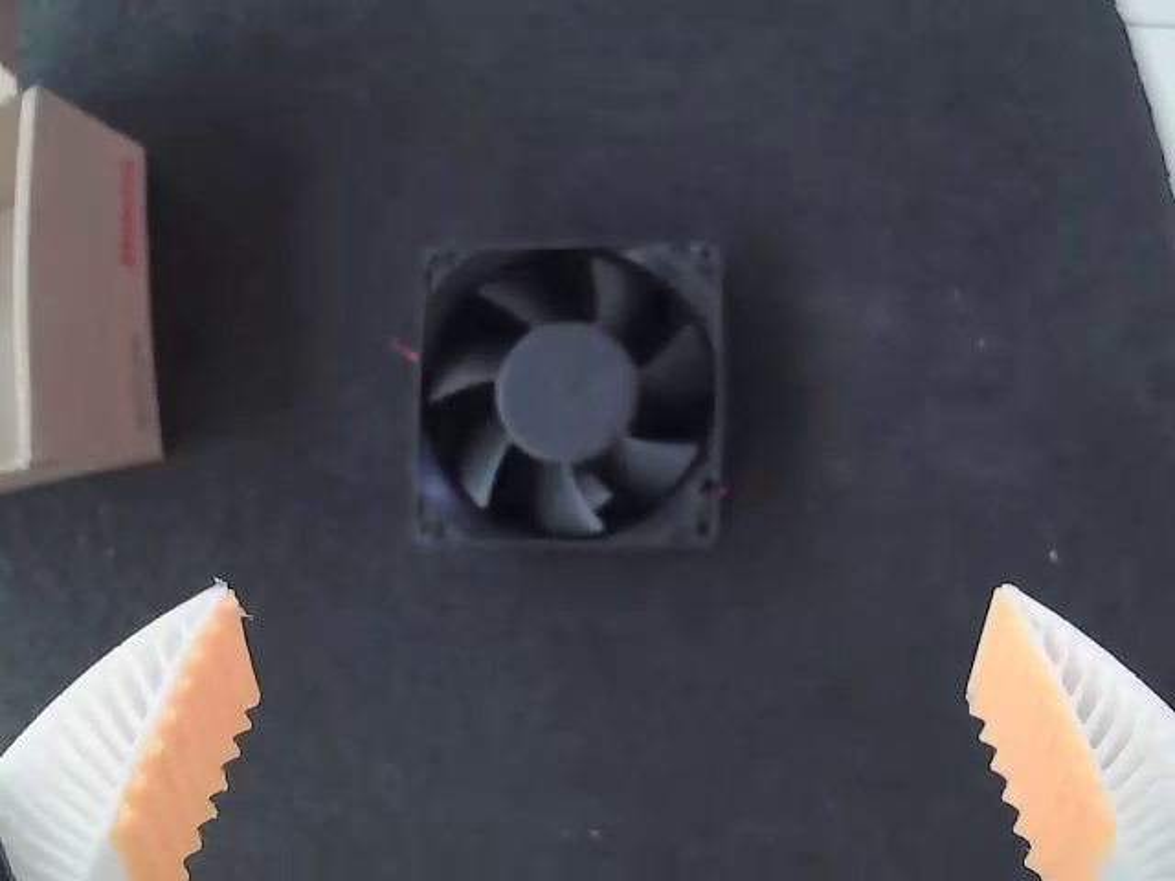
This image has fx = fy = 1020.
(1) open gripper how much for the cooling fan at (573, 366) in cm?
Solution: About 9 centimetres.
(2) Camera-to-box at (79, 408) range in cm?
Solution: About 29 centimetres.
